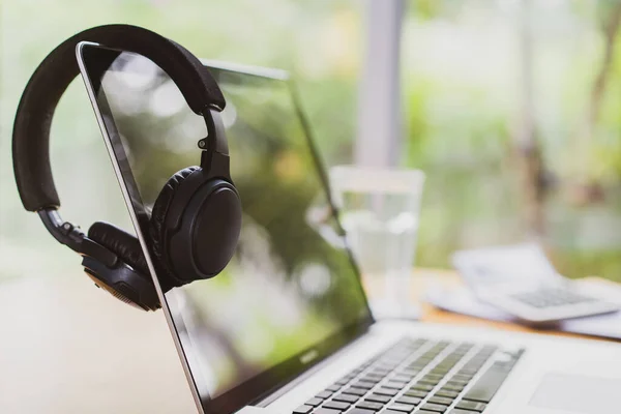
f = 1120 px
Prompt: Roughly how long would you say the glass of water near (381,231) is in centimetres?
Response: 15.2 centimeters.

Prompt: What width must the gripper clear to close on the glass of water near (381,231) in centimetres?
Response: 7.2 centimeters.

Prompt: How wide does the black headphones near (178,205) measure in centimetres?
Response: 17.4 centimeters.

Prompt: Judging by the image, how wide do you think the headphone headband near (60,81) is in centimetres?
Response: 13.3 centimeters.

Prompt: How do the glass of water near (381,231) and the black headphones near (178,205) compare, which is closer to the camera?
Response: The black headphones.

